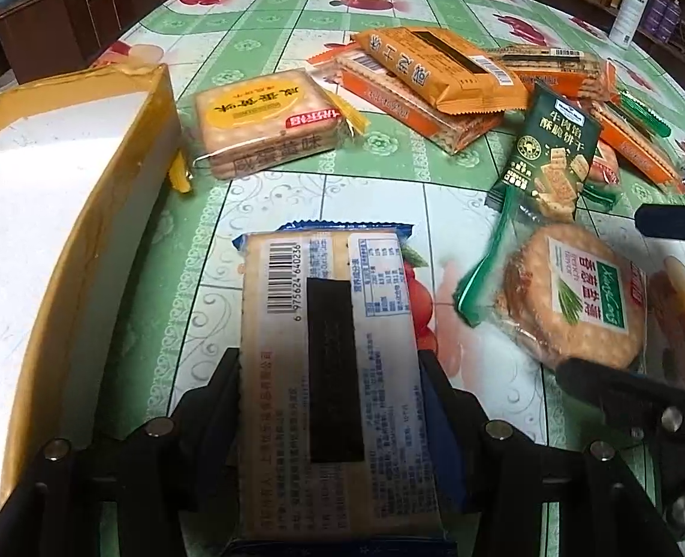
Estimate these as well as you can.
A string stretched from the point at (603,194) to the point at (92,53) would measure 1535 millimetres.
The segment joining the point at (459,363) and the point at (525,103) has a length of 160 millimetres.
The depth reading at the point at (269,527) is 81 millimetres.
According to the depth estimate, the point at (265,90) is 181 millimetres from the camera.
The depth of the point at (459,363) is 132 millimetres.
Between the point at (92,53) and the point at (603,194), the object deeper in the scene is the point at (92,53).
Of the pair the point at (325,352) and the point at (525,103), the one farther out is the point at (525,103).
